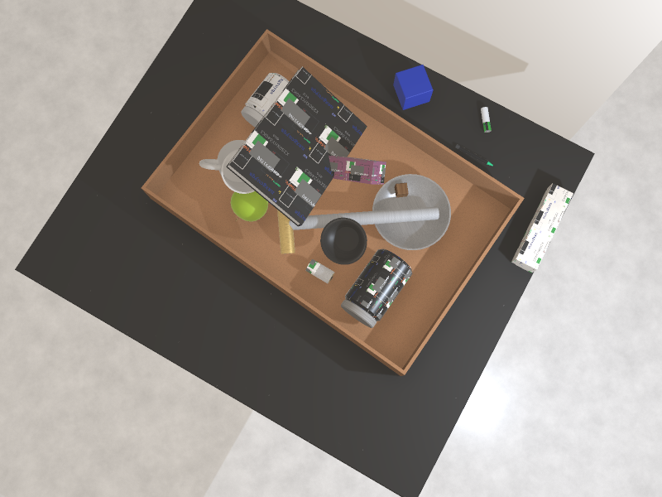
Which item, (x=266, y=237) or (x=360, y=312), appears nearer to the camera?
(x=360, y=312)

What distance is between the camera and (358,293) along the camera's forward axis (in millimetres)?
1292

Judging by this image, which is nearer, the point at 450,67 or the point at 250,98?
the point at 250,98

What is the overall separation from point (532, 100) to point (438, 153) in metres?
0.67

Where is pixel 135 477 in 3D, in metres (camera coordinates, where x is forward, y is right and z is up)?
(1.898, -0.524, -0.612)

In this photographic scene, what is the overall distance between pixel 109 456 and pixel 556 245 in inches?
53.86

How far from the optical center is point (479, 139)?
4.703ft

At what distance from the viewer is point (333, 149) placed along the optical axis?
133.3 cm

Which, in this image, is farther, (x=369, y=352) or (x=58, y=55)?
(x=58, y=55)

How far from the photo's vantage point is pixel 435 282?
1371 millimetres

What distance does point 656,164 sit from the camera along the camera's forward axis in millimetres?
2072

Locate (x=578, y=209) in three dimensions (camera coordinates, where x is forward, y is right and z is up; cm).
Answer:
(204.5, 71.2, 11.3)

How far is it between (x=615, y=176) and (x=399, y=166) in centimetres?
94.6

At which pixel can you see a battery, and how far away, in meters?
[486,119], 1.427 meters

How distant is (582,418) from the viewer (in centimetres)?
192.5

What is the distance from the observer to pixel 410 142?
142.5 cm

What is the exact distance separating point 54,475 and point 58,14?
1.35 metres

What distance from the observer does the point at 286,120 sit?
129.4cm

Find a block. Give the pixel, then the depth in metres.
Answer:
(413, 87), 1.395 metres
